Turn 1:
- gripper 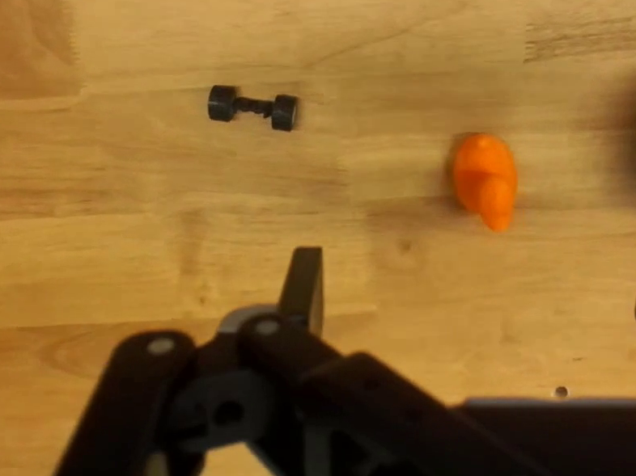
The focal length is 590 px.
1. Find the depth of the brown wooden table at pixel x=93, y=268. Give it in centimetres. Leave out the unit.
40.1
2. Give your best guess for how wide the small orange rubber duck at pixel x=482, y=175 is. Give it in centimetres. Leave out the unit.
3.8
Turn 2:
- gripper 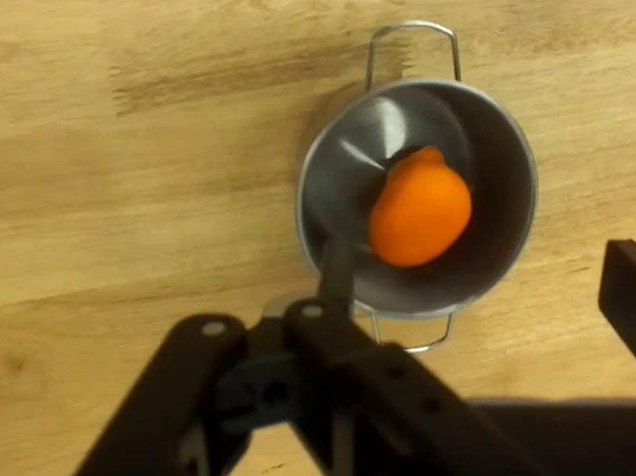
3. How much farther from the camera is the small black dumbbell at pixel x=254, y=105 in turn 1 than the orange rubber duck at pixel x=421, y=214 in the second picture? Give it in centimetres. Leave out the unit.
9.6
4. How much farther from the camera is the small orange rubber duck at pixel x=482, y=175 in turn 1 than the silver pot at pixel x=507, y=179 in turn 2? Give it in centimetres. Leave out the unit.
7.8
